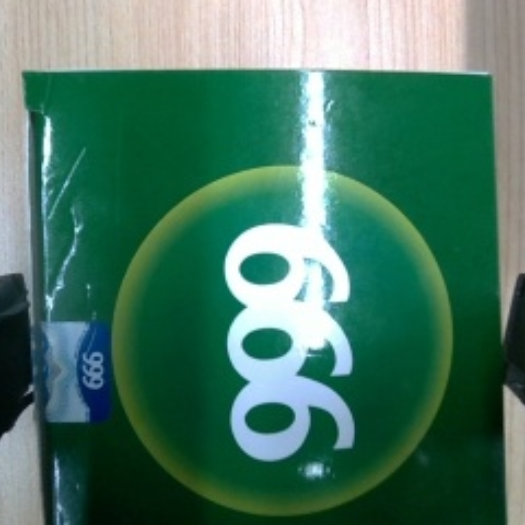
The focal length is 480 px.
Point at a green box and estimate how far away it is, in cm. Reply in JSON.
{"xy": [263, 235], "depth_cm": 7.4}
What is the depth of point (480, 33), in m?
0.158
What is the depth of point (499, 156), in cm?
15.9
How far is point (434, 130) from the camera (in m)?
0.076
